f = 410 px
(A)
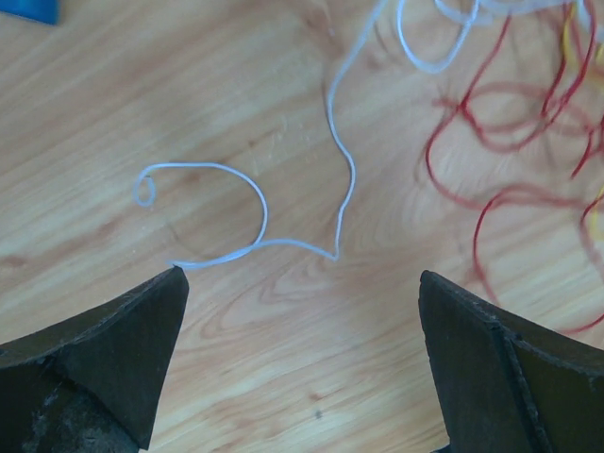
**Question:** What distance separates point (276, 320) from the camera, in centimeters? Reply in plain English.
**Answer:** Looks like 25.2 cm.

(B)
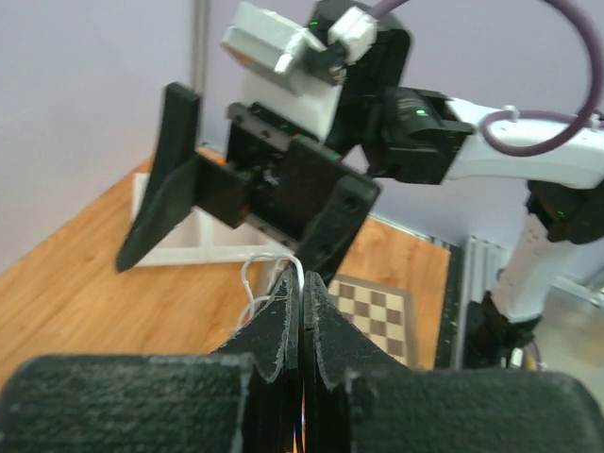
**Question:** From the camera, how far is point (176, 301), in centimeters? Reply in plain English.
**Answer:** Roughly 68.0 cm from the viewpoint.

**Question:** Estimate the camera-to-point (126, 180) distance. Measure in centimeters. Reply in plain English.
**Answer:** Estimated at 85.5 cm.

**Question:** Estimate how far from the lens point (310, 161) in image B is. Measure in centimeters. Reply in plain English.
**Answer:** 23.8 cm, roughly.

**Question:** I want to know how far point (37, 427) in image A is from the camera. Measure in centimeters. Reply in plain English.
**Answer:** Maybe 6.5 cm.

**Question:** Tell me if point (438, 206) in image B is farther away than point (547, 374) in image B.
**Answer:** Yes.

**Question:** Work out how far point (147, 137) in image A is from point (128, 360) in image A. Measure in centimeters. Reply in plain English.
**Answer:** It comes to 14.7 cm.

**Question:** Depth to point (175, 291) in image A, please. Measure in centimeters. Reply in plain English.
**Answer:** Its depth is about 13.5 cm.

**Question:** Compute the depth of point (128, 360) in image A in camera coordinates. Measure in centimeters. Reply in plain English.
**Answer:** Its depth is about 10.0 cm.

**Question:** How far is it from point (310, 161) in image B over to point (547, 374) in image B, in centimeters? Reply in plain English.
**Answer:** Looks like 21.0 cm.

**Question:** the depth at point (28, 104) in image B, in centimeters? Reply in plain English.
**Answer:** About 57.5 cm from the camera.

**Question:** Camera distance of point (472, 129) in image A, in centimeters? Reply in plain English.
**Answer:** 22.9 cm from the camera.

